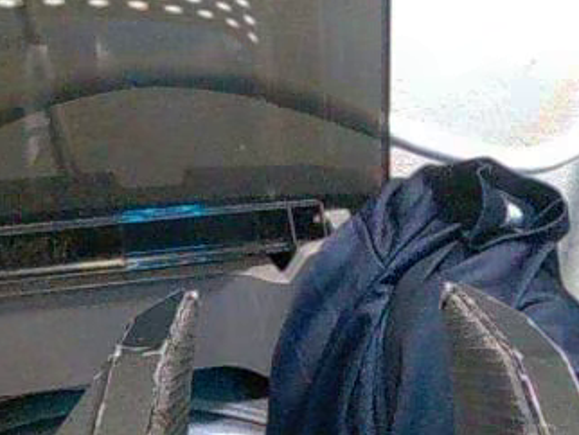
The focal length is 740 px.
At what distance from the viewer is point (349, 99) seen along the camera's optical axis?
1.441 ft

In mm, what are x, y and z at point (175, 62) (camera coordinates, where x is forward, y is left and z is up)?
(408, 66, 88)

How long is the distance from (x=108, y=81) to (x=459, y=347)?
1.099ft

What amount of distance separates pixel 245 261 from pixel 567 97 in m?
0.388

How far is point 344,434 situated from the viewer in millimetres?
371

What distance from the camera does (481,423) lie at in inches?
3.69

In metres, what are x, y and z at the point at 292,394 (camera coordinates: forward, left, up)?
(0.411, 0.000, -0.099)

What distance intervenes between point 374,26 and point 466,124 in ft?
0.811

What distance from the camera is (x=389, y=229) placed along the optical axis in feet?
1.302

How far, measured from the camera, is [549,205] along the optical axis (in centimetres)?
39.8

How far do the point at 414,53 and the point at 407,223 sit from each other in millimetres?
271

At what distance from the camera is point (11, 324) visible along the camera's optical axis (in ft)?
1.312

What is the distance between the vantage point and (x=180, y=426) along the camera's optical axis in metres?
0.088

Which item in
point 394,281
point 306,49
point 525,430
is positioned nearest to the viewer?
point 525,430

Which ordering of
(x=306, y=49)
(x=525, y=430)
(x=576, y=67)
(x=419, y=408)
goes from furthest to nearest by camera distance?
(x=576, y=67)
(x=306, y=49)
(x=419, y=408)
(x=525, y=430)

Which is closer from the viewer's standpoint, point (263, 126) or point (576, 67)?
point (263, 126)

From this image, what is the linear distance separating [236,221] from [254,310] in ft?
0.173

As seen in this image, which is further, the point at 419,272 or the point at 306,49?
the point at 306,49

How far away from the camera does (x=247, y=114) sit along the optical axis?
427 mm

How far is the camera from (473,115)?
65.2 centimetres

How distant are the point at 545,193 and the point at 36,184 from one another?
0.281 metres

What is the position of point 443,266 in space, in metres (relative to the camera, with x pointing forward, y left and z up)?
(0.365, -0.074, -0.024)

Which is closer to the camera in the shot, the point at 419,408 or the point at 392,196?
the point at 419,408
